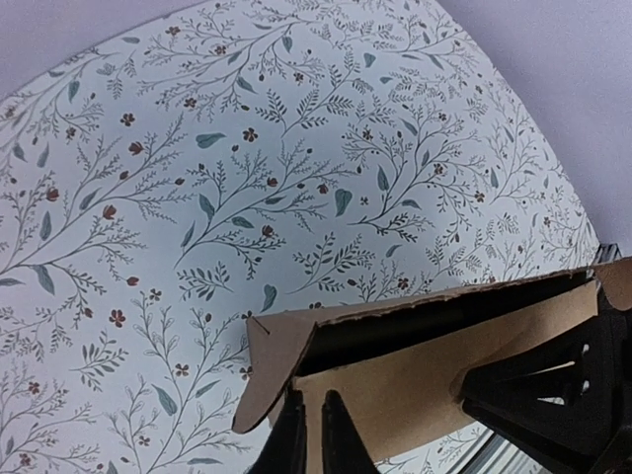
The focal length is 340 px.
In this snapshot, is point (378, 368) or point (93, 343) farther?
point (93, 343)

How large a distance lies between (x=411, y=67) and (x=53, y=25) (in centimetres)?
48.9

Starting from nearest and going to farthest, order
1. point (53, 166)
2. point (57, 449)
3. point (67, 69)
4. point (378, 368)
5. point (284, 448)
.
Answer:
1. point (284, 448)
2. point (378, 368)
3. point (57, 449)
4. point (53, 166)
5. point (67, 69)

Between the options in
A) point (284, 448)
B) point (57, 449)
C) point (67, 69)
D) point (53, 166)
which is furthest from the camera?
point (67, 69)

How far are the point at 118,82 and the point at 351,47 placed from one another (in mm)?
315

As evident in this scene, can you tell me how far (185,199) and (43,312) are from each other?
0.191 meters

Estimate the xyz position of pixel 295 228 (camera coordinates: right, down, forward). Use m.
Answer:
(-0.018, -0.003, 0.346)

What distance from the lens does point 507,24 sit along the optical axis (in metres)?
0.495

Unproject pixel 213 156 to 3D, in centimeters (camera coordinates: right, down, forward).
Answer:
(-10.5, -8.0, 34.0)

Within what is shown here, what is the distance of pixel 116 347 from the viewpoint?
270mm

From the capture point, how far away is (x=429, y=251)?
38.5cm

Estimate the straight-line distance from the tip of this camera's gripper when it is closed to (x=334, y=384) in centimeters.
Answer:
4.6

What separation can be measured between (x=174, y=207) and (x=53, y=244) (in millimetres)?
137

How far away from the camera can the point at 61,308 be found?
0.262 meters

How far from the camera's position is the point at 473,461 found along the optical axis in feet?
1.112

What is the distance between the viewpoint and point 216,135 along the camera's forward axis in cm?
34.6

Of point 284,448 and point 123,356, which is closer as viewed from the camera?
point 284,448

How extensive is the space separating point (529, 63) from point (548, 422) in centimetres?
65.2

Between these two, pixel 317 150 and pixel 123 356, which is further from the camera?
pixel 317 150

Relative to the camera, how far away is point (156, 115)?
33.2 cm

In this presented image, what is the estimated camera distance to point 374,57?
43.8 centimetres

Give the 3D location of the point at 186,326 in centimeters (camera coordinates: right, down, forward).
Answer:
(-12.0, 8.9, 29.5)

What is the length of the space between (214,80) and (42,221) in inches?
9.90

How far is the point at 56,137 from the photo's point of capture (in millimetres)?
294

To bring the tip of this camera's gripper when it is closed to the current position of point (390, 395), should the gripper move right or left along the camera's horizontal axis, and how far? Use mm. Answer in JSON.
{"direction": "right", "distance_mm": 36}

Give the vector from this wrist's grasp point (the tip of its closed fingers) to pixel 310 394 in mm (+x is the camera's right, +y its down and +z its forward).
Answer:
(-1, 16, 39)

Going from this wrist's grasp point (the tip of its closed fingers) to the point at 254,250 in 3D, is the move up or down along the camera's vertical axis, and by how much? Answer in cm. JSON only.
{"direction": "up", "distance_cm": 3.4}
